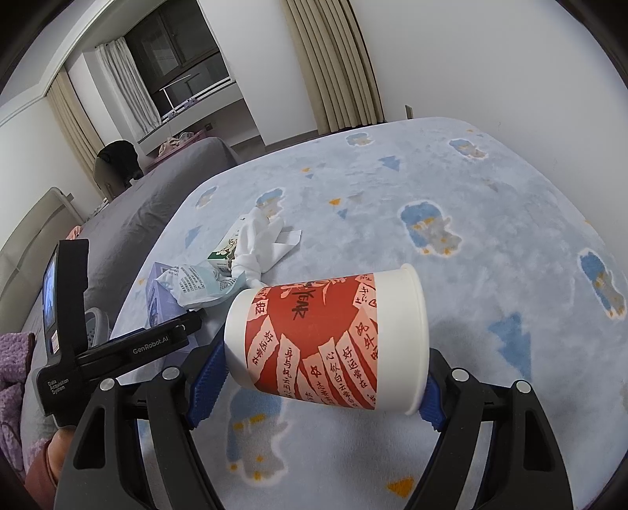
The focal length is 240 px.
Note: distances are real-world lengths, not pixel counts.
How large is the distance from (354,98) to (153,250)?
175.7 centimetres

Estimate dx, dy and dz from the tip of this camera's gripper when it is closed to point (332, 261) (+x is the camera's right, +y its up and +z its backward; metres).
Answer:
(0.016, 0.043, -0.104)

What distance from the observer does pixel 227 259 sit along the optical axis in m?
0.239

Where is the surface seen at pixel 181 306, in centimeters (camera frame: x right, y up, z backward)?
(-12.2, -3.5, -19.4)

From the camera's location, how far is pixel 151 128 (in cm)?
202.0

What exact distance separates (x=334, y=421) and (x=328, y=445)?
1.8 cm

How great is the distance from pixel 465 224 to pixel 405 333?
0.193 metres

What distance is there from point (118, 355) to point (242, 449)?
0.109 metres

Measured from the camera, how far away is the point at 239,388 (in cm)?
17.1

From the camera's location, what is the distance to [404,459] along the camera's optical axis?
0.105m

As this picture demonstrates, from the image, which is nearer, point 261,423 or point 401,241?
point 261,423

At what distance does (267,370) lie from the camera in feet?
0.297

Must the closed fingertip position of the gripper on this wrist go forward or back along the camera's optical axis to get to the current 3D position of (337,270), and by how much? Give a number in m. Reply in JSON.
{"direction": "forward", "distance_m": 0.094}

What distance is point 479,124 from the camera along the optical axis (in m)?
0.478

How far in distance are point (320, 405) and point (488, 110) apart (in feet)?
2.400

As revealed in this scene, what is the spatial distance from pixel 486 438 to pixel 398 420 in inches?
2.51

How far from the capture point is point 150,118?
6.510ft

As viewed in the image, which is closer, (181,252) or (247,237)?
(247,237)

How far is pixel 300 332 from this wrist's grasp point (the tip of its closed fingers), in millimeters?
44

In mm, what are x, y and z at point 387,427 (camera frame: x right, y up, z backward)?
(46, -101, -123)

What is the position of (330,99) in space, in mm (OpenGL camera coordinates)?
(113, 1279, -1510)

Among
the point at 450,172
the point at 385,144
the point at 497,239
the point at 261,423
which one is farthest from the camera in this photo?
the point at 385,144

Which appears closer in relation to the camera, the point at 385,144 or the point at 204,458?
the point at 204,458

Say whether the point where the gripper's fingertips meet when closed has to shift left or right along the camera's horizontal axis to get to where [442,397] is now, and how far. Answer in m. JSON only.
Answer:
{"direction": "right", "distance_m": 0.042}

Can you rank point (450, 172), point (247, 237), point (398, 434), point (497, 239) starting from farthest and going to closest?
point (450, 172) → point (247, 237) → point (497, 239) → point (398, 434)

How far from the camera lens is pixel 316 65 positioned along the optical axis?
1296 millimetres

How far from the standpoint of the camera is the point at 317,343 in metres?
0.085
